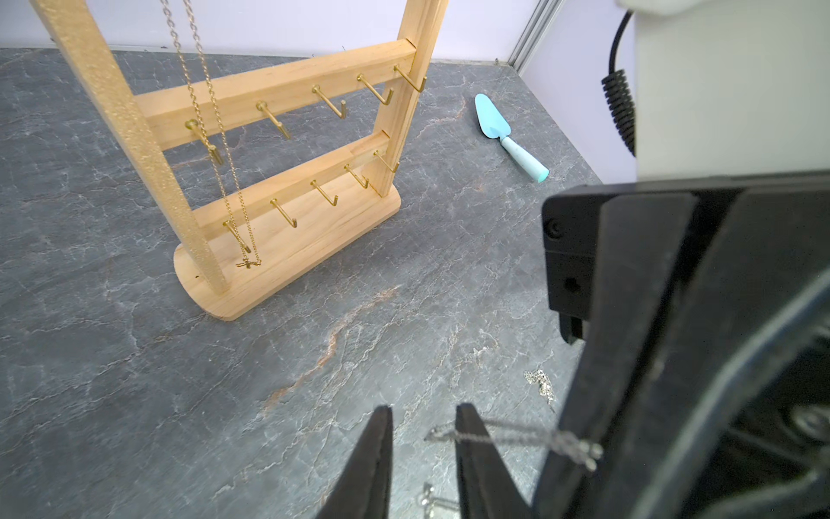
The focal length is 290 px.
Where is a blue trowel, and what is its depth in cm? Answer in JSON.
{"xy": [507, 139], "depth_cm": 53.9}
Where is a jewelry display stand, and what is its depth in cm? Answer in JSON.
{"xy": [288, 251], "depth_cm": 31.3}
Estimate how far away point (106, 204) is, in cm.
28.9
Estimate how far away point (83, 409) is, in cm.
22.0
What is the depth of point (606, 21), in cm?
58.8
